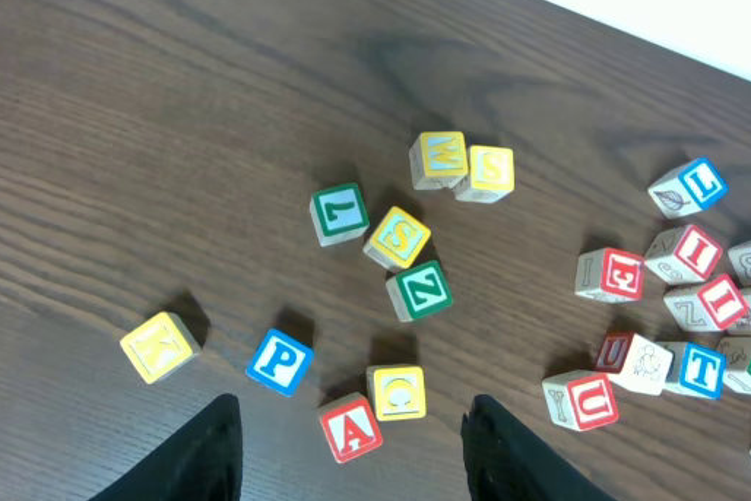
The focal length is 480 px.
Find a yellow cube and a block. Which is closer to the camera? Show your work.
Yellow cube: at (396, 241), depth ≈ 29.8 cm
Block: at (688, 189), depth ≈ 33.3 cm
Compare the depths: 29.8 < 33.3
Answer: yellow cube
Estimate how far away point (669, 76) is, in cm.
38.4
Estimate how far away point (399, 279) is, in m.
0.29
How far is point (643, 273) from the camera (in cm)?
35.0
